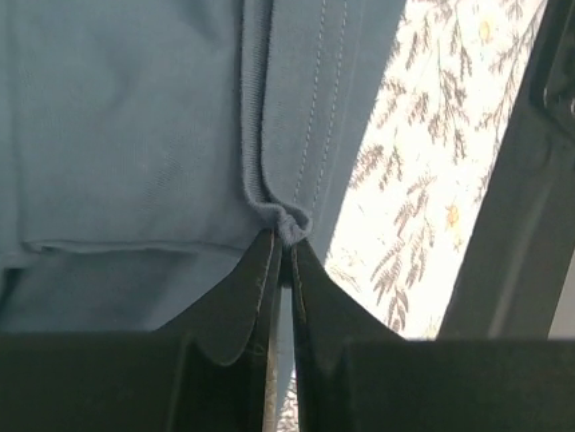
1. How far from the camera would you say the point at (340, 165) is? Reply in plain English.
It's 19.3 cm away.
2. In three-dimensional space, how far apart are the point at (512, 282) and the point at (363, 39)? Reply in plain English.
Just about 20.0 cm.
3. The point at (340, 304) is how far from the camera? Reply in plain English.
Roughly 9.3 cm.
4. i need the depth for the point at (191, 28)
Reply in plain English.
The camera is 15.6 cm from the point at (191, 28).
